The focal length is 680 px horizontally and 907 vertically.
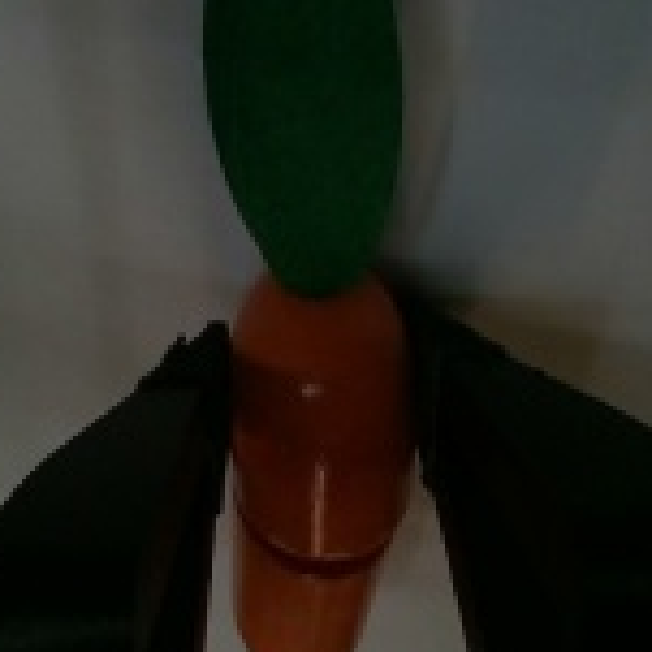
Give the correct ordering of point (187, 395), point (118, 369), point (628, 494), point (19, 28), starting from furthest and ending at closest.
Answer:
1. point (118, 369)
2. point (19, 28)
3. point (187, 395)
4. point (628, 494)

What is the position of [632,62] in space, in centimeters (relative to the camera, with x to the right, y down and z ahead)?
(5.1, -3.3, 11.4)

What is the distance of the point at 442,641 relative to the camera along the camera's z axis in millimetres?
207

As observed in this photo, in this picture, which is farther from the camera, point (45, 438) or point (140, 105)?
point (45, 438)

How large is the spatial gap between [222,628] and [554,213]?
0.496 feet

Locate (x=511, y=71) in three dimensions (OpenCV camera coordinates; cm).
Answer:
(3.2, -3.3, 11.8)

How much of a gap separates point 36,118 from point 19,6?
0.061ft

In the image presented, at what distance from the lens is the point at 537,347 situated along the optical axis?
0.146 metres

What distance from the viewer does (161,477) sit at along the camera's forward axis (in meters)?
0.087

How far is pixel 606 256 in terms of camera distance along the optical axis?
133mm

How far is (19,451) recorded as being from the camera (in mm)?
194

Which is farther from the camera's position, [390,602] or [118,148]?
[390,602]

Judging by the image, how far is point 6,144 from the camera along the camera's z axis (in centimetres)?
14.3

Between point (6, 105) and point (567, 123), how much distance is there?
0.369 feet

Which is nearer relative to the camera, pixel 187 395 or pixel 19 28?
pixel 187 395

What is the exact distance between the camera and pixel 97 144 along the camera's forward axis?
0.139m

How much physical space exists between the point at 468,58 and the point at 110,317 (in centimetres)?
9.5

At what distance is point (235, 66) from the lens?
4.22 inches

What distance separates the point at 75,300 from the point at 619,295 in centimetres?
12.1

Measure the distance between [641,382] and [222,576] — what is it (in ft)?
0.412

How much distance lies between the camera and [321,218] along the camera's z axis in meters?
0.118

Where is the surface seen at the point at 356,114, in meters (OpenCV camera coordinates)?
(0.005, -0.026, 0.110)

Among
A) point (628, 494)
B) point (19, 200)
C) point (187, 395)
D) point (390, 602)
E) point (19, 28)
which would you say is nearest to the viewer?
point (628, 494)
